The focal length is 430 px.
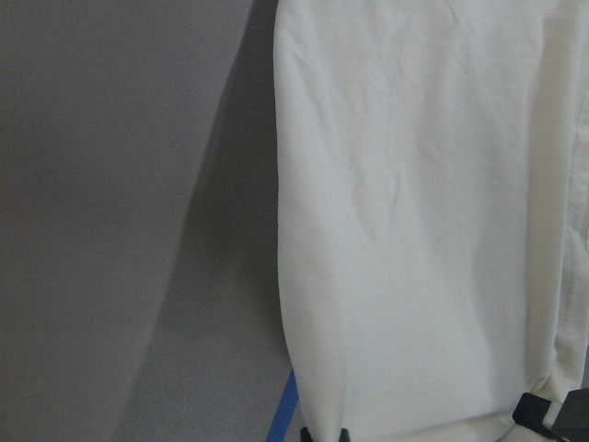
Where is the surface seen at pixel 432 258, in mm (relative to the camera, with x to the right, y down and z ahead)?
(80, 20, 249)

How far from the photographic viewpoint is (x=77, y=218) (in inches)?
7.55

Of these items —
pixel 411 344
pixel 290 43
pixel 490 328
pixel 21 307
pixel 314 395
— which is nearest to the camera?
pixel 314 395

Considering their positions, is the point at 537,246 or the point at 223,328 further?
the point at 537,246

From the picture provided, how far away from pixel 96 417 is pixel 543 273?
0.900ft

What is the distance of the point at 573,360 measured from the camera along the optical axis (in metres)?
0.28

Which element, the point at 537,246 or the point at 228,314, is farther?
the point at 537,246

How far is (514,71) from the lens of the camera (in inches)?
11.13

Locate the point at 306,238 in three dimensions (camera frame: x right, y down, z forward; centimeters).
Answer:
(0.4, 0.6, 16.6)

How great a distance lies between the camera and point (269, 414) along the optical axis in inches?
8.88

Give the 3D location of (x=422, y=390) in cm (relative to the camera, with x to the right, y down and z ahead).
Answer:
(7.2, 9.4, 24.1)

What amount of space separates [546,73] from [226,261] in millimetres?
252

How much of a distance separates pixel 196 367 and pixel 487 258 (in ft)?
0.61

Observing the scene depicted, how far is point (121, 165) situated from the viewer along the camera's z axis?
0.653 feet

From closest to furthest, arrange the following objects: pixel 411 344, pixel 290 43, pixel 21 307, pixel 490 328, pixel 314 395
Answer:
pixel 314 395
pixel 21 307
pixel 290 43
pixel 411 344
pixel 490 328

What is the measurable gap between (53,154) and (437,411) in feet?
0.79

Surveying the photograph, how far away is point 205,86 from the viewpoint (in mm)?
214

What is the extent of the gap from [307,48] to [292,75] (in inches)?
0.79

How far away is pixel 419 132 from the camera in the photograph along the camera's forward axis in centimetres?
24.8

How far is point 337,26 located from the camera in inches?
8.86

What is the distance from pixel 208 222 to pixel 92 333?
0.07m

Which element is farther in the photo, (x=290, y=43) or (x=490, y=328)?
(x=490, y=328)

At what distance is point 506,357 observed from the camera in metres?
0.27
